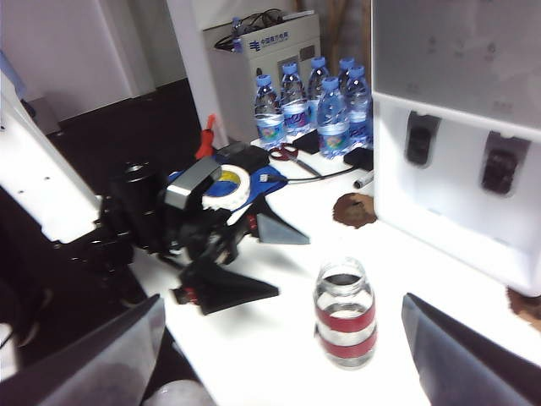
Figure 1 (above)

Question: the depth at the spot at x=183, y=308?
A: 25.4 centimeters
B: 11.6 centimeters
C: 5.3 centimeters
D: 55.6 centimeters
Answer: D

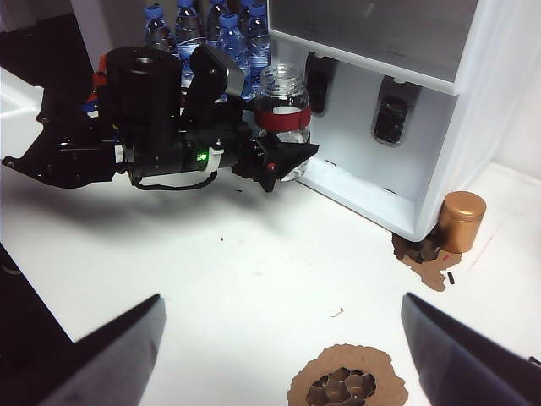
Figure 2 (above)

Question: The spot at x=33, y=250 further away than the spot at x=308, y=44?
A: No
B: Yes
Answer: B

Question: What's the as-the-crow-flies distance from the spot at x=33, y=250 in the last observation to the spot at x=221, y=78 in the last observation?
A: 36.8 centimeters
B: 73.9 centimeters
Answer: A

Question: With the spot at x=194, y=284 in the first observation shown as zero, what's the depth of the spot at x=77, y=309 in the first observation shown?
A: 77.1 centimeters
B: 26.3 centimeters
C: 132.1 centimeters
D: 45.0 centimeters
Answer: C

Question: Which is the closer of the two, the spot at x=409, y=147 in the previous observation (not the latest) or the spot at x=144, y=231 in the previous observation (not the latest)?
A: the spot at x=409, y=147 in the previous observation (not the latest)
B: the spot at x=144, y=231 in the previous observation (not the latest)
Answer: B

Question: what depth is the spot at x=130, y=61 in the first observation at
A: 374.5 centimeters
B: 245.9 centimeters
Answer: A

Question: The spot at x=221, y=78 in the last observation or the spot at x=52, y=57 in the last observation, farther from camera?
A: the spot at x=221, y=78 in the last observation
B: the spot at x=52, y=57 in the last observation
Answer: B

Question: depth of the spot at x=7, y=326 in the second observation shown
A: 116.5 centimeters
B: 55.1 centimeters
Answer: A

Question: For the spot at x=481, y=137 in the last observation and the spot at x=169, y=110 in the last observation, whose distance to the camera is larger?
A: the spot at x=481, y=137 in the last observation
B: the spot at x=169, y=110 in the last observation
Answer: A

